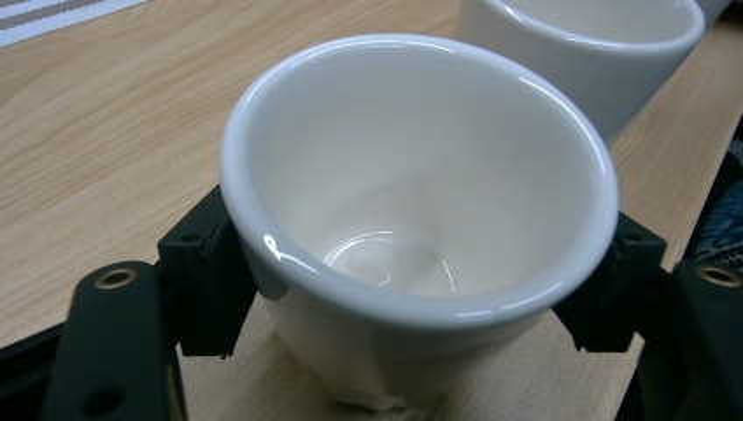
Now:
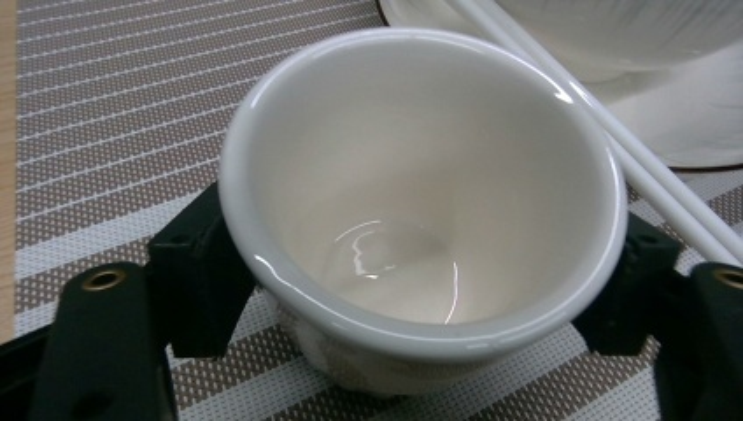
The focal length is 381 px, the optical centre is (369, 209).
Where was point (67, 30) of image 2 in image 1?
out of view
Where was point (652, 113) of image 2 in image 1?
out of view
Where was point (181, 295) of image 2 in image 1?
on the gripper
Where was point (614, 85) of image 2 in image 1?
out of view
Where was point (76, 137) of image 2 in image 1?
out of view
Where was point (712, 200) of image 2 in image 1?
out of view
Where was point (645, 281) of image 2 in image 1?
on the gripper
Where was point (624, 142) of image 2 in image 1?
out of view
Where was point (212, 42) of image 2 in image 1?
out of view
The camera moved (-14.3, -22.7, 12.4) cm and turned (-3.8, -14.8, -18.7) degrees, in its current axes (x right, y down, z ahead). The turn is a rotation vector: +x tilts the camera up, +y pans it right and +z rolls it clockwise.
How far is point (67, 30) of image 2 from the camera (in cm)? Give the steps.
Match in image 1: out of view, so can't triangulate
Estimated depth ≈ 18.1 cm
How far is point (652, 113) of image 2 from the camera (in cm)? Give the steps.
Match in image 1: out of view, so can't triangulate
Estimated depth ≈ 15.9 cm
